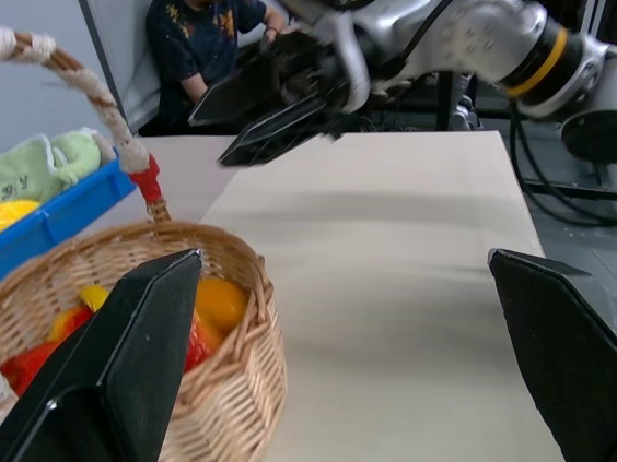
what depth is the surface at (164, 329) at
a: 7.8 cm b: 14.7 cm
a
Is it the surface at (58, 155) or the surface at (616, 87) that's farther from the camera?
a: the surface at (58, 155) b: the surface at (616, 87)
a
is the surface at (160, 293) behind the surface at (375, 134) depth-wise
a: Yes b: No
b
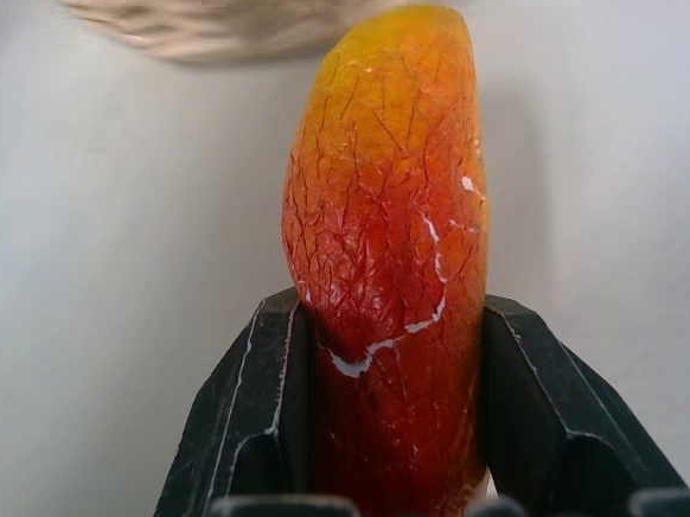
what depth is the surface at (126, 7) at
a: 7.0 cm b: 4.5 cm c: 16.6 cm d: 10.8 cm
c
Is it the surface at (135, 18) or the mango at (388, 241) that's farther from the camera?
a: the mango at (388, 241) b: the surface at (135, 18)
b
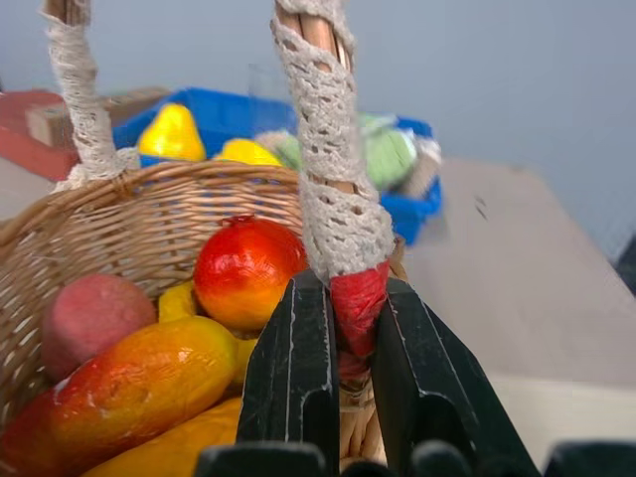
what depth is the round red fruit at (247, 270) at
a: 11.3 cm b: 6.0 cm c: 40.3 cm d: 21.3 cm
d
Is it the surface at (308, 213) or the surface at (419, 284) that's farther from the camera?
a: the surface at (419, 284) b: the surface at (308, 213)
a
